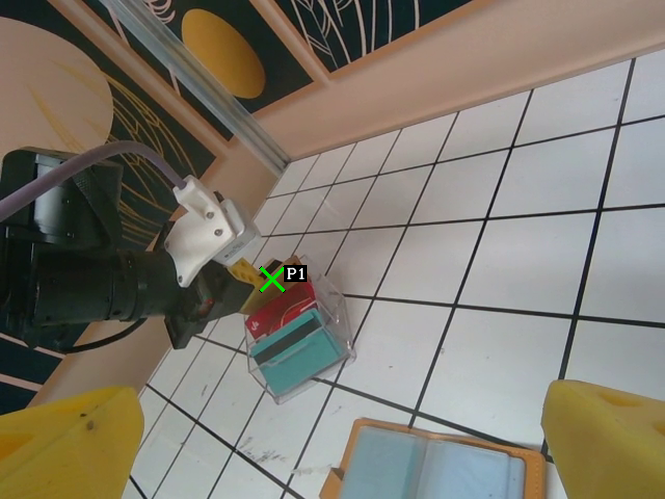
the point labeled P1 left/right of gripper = left
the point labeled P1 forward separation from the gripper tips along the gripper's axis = 33.1 cm
